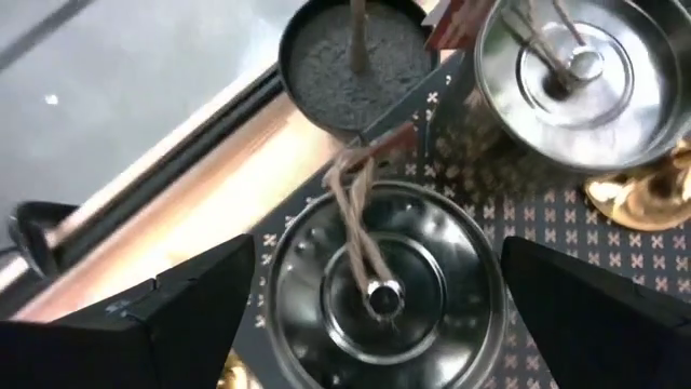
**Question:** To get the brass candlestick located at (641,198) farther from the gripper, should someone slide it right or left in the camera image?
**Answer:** right

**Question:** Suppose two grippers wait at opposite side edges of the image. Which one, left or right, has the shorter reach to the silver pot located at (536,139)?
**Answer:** right

